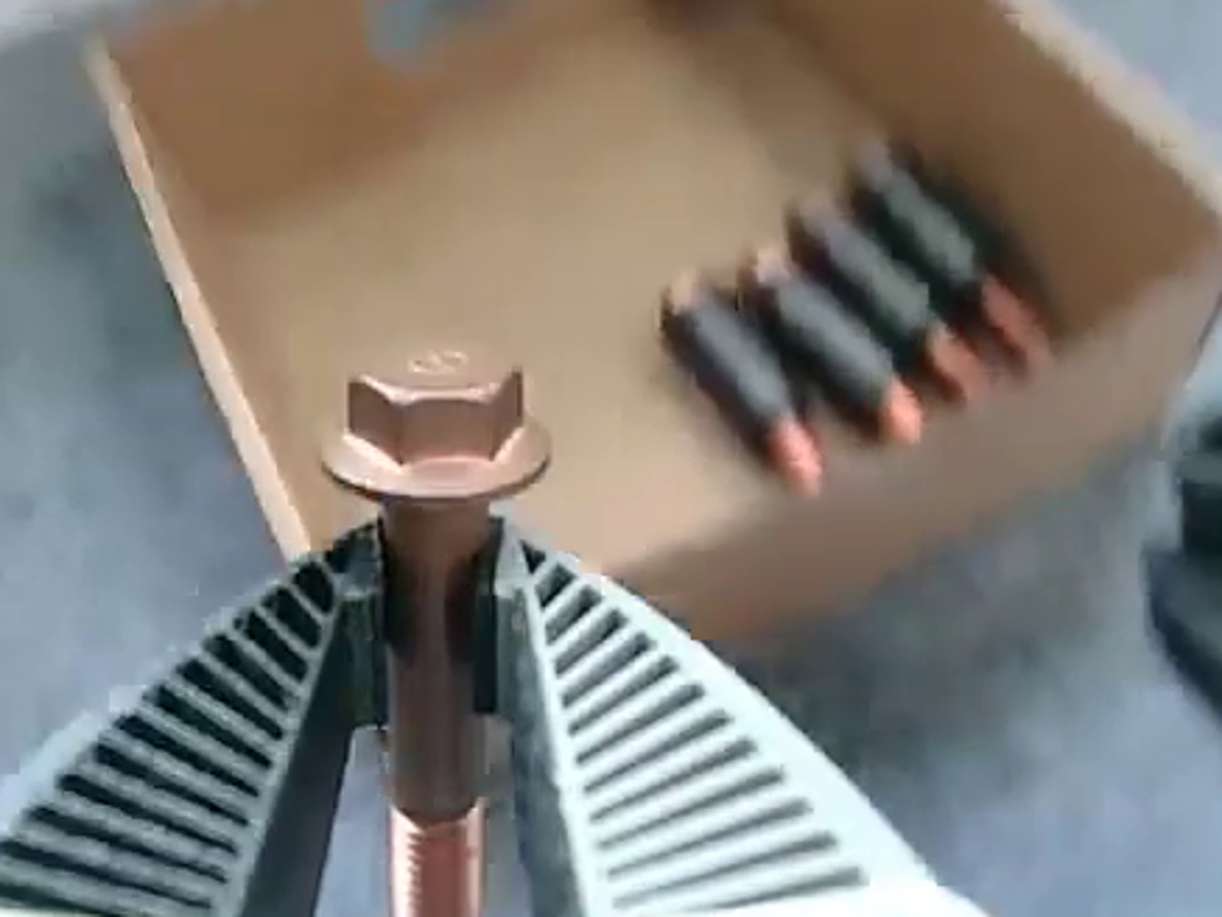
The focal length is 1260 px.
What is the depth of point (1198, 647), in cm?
14.4
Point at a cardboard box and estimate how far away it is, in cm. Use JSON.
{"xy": [532, 90], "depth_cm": 36.5}
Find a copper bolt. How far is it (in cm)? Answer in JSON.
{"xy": [440, 440], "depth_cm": 11.6}
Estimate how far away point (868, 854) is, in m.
0.083
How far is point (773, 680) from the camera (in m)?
0.263
